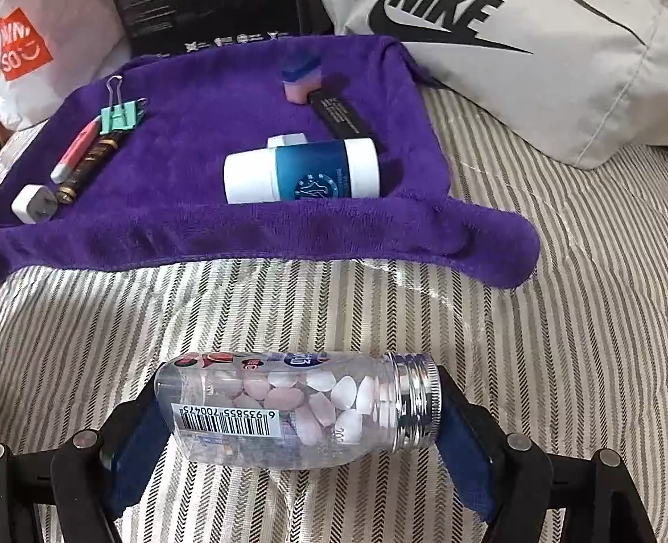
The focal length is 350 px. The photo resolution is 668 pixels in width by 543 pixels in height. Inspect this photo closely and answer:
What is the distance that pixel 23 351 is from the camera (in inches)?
5.98

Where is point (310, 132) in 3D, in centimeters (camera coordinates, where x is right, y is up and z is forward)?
(-1.5, 9.5, 22.7)

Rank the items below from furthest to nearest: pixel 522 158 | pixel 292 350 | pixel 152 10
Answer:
pixel 152 10, pixel 522 158, pixel 292 350

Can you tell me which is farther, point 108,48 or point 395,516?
point 108,48

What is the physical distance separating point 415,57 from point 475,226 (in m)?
0.19

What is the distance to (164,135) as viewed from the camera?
24.2cm

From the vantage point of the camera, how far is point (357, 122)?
215 mm

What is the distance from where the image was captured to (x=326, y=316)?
0.526 ft

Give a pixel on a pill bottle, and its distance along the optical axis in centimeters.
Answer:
(295, 409), 8.9 centimeters

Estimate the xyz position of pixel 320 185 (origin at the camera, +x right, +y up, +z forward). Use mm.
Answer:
(-6, 41, 162)

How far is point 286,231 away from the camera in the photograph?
153mm

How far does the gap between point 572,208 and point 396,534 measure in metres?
0.21

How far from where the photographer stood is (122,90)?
267mm

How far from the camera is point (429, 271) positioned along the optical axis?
0.556 ft

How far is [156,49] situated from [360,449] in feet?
1.46

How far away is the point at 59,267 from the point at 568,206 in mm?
342

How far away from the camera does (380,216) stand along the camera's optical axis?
0.14m

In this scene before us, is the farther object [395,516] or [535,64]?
[535,64]
